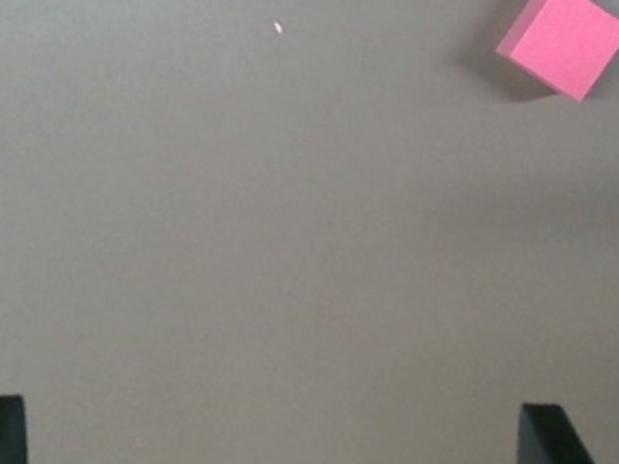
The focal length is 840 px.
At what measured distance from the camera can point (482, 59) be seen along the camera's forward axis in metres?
0.617

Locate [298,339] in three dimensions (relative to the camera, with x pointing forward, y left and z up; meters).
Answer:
(0.686, 0.008, -0.085)

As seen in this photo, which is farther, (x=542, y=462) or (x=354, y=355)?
(x=354, y=355)

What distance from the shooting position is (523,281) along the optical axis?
66.3 cm

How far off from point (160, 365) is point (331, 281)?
0.156 m

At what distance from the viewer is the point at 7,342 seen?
2.290 ft

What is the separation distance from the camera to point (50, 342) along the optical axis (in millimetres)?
696

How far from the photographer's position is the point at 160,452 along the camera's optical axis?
719mm

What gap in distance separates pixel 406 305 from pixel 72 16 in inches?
13.48

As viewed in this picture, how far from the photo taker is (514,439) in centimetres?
70.1

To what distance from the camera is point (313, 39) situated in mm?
619

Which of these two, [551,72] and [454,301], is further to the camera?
[454,301]

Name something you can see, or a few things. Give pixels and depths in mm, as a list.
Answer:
- red block [564,39]: 549 mm

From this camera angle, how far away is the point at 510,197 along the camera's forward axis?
645mm

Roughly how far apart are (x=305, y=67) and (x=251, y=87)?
4.4 cm

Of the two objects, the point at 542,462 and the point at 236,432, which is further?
the point at 236,432

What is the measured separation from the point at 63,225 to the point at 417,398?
1.033 feet

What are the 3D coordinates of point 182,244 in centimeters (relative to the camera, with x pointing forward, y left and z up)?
(66.8, 10.0, -0.9)
